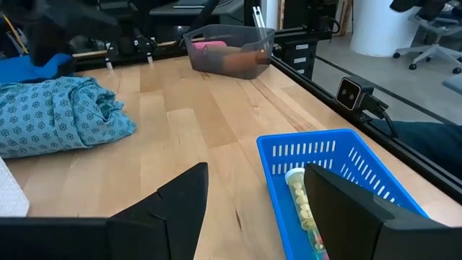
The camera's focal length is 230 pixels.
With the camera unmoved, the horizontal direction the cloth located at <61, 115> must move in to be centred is right.
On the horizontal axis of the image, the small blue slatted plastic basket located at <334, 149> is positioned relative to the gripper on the right.
